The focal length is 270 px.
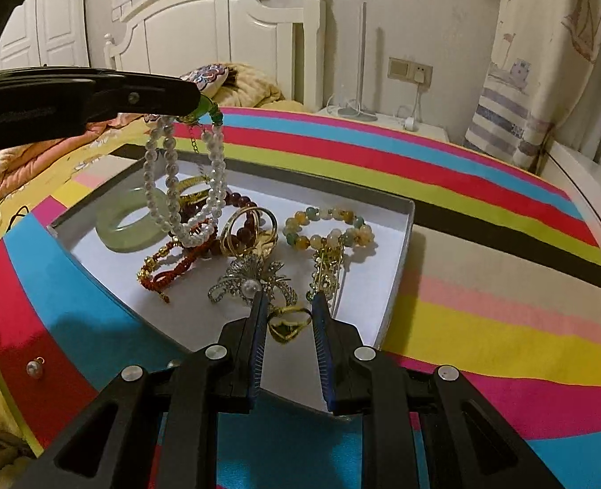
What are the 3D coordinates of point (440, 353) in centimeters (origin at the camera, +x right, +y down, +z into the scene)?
(8.8, 6.8, 14.6)

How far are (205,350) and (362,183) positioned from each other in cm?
25.2

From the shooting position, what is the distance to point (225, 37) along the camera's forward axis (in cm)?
97.6

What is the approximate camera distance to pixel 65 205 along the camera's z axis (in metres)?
0.263

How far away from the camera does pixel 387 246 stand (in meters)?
0.209

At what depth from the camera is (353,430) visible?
0.116 metres

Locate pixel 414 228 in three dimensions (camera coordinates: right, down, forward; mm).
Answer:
(104, -14, 233)

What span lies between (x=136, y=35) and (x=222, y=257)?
1.823m

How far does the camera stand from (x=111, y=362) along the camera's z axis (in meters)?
0.132

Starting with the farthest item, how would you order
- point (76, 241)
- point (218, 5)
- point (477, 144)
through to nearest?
point (218, 5) > point (477, 144) > point (76, 241)

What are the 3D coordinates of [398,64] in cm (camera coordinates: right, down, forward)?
(39.2, -69.2, 84.9)

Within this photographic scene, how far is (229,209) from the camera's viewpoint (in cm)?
24.3

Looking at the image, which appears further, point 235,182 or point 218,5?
point 218,5

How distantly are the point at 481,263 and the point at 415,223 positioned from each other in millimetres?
74

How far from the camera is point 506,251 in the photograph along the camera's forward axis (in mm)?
212

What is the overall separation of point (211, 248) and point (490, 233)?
0.858ft

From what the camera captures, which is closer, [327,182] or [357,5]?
[327,182]

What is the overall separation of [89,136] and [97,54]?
1.240 m

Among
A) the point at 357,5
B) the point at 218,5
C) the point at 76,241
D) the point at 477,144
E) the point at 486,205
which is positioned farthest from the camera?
the point at 218,5

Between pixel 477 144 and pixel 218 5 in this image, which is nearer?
pixel 477 144

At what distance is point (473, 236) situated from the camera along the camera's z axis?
0.227 metres

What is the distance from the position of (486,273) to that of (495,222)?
0.089 meters

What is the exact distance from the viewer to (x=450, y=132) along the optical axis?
0.927 metres
